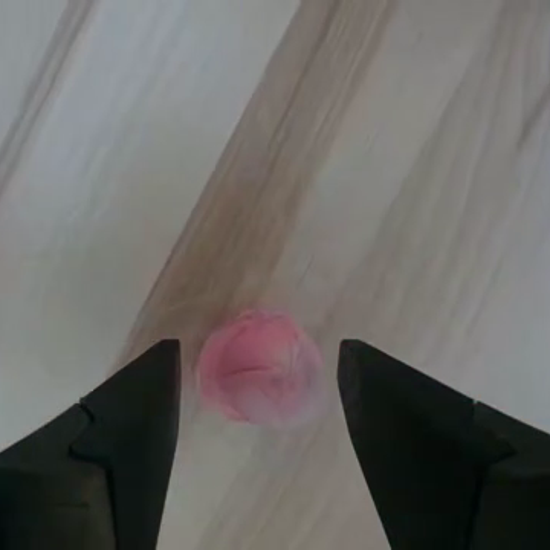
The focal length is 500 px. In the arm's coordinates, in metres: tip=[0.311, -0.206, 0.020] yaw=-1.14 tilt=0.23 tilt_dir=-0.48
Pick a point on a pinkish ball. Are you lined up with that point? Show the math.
Pinkish ball: pixel (258, 367)
Going straight down, the gripper lands at: (246, 339)
Gap right in the image ≈ 0.003 m
Gap up in the image ≈ -0.007 m
Image right, in the arm's axes = (cos(yaw), sin(yaw)) = (cos(-1.14), sin(-1.14)) = (0.418, -0.909)
Image up, in the arm's axes = (-sin(yaw), cos(yaw)) = (0.909, 0.418)
Move = gap right × image right + gap up × image up = 0.003 × (0.418, -0.909) + (-0.007) × (0.909, 0.418) = (-0.005, -0.006) m
Goal = tip + move = (0.311, -0.206) + (-0.005, -0.006) = (0.306, -0.212) m
Distance to move = √((-0.005)² + (-0.006)²) = 0.008 m
Lined up (within 0.02 m)? 0.008 < 0.02, so yes
